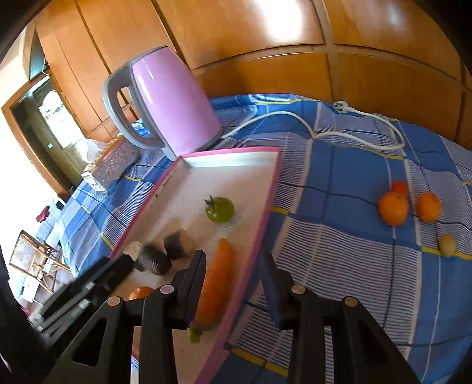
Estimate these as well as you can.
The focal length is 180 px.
If the photo were flipped upside down, which of the green tomato @ (220, 208) or the carrot would end up nearer the bottom edge?
the green tomato
Measuring in pixels up from the bottom edge of the photo, is the carrot at a greater height than the green tomato @ (220, 208)?
no
If an ultrasonic sensor beside the lens pinged both, which echo would return first: the carrot or the green tomato @ (220, 208)?
the carrot
